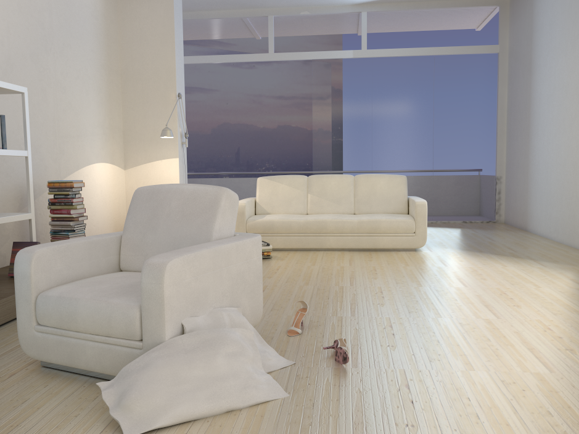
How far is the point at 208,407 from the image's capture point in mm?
2063

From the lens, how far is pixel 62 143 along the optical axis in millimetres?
5420

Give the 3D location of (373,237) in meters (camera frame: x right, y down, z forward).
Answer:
(0.94, 0.22, 6.11)

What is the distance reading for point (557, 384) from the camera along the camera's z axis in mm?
2339

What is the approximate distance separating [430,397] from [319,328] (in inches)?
41.4

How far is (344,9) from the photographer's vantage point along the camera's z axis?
895 centimetres

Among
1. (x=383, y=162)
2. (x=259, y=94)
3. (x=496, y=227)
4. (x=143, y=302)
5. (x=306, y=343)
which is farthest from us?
(x=259, y=94)

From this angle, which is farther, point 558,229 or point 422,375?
point 558,229

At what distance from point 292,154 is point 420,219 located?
381 inches

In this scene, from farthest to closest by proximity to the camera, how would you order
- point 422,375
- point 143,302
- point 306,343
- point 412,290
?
point 412,290 → point 306,343 → point 422,375 → point 143,302

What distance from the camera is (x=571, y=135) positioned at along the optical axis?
6283mm

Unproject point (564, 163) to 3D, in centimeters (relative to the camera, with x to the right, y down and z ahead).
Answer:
(325, -64, 648)

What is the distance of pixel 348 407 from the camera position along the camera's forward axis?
2.14 metres

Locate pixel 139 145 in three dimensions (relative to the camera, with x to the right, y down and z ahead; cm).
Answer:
(-189, -90, 688)

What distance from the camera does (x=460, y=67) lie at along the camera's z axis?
8883 mm

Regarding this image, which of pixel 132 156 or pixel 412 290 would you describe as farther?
pixel 132 156

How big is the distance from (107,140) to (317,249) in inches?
109

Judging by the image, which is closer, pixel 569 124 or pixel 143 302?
pixel 143 302

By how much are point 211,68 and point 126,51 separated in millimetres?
7323

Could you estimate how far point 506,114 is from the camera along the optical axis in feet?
29.0

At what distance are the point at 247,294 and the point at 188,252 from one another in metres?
0.55

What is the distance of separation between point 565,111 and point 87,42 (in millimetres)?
5509

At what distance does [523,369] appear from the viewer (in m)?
2.51
